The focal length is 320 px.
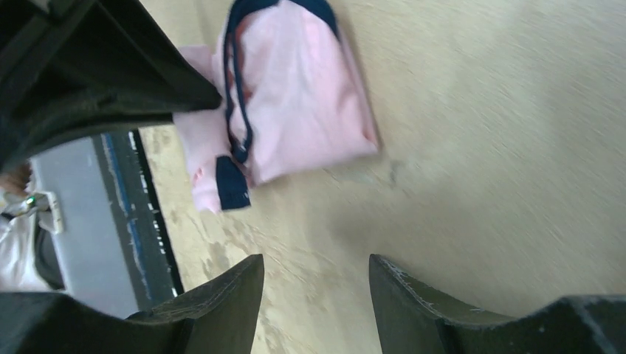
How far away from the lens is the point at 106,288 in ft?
1.559

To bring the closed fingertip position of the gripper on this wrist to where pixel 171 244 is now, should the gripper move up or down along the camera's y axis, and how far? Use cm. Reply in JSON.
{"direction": "down", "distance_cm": 2.6}

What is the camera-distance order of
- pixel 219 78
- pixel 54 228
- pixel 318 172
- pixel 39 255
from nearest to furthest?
pixel 318 172 < pixel 219 78 < pixel 54 228 < pixel 39 255

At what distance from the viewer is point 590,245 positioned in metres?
0.100

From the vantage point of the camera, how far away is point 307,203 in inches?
7.05

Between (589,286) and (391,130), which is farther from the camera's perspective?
(391,130)

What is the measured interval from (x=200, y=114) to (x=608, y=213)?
186mm

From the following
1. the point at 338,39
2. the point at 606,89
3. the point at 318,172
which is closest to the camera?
the point at 606,89

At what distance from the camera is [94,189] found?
1.397 ft

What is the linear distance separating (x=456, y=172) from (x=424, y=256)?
0.131 ft

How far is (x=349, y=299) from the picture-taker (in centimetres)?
17.1

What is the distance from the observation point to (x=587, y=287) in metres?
0.102

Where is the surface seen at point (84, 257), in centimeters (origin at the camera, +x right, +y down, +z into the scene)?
(-39.7, 13.0, 53.6)

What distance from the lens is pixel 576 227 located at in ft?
0.332

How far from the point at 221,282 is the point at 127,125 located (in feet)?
0.379

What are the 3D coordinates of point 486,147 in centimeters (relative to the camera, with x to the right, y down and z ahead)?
(6.0, -1.2, 11.5)

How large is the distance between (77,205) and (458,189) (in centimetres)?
58.0

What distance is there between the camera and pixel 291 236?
19.3cm

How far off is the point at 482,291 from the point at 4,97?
175 mm

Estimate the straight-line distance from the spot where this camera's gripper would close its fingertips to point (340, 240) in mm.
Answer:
26

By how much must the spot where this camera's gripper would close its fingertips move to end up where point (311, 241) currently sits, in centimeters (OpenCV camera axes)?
(-0.2, -0.2, 3.6)

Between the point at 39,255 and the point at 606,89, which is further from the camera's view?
the point at 39,255

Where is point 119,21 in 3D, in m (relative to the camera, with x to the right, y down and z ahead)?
(-0.098, -0.079, 0.156)

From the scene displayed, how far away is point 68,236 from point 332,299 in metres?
0.626

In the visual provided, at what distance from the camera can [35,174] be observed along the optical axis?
695 millimetres

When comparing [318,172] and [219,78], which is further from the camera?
[219,78]

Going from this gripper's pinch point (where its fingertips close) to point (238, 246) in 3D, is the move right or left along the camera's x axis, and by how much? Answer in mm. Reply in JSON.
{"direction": "left", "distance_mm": 57}
